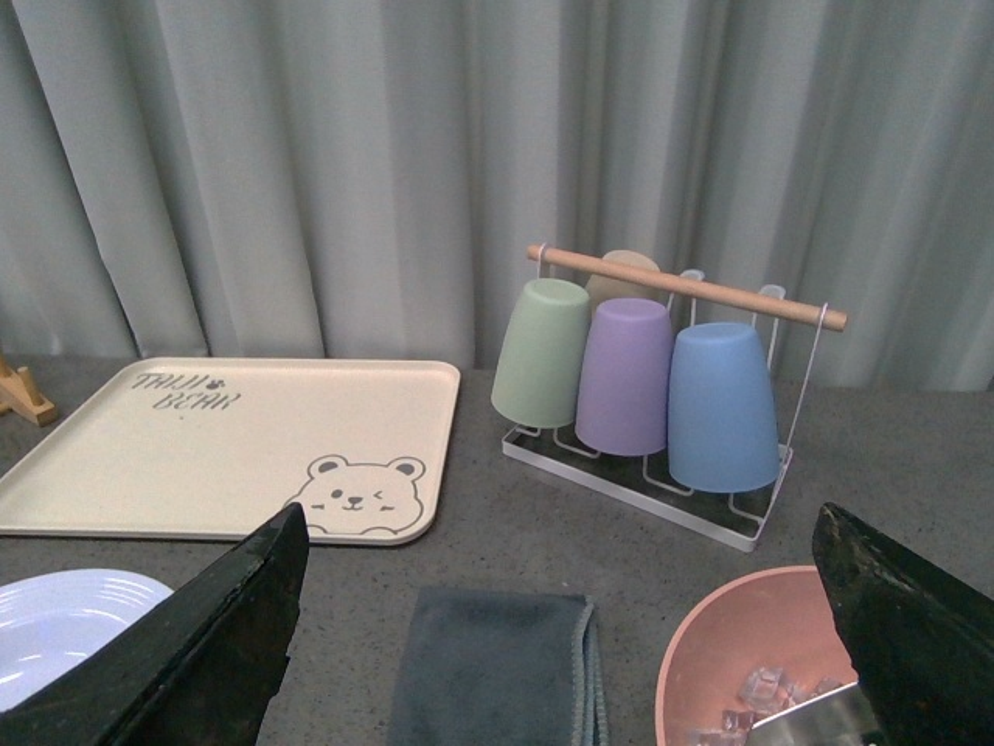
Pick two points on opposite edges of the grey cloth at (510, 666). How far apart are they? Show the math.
Actual span ≈ 12.2 cm
Opposite edges: (401, 666), (600, 666)
Apparent span = 600 − 401 = 199 px
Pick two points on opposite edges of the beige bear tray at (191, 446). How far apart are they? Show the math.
Actual span ≈ 38.6 cm
Opposite edges: (40, 442), (444, 454)
Apparent span = √((444 − 40)² + (454 − 442)²) = 404 px
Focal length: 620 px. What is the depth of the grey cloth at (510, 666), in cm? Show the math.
Distance from the camera = focal length × actual span ÷ apparent span = 620 × 12.2 ÷ 199 = 38.0 cm
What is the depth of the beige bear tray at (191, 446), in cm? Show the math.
Distance from the camera = focal length × actual span ÷ apparent span = 620 × 38.6 ÷ 404 = 59.2 cm
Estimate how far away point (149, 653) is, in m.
0.067
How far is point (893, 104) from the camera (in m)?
0.564
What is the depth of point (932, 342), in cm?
66.7
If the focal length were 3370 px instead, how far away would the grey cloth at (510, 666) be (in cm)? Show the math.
Distance from the camera = focal length × actual span ÷ apparent span = 3370 × 12.2 ÷ 199 = 206.6 cm
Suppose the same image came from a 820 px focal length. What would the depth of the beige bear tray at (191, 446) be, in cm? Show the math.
Distance from the camera = focal length × actual span ÷ apparent span = 820 × 38.6 ÷ 404 = 78.3 cm
